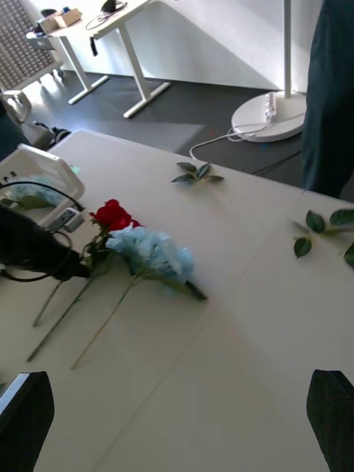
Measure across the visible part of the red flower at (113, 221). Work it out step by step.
Physical span ≈ 6.1 cm
Edges: (105, 230), (125, 210)
Span in the image = √((125 - 105)² + (230 - 210)²) = 28 px
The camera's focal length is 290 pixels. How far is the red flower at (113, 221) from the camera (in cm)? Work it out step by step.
Depth = focal length × physical span / span in the image = 290 × 6.1 / 28 = 63.2 cm
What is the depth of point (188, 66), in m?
2.583
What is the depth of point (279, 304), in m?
0.465
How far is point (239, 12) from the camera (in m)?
1.942
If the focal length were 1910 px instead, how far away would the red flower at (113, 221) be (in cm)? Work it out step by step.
Depth = focal length × physical span / span in the image = 1910 × 6.1 / 28 = 416.1 cm
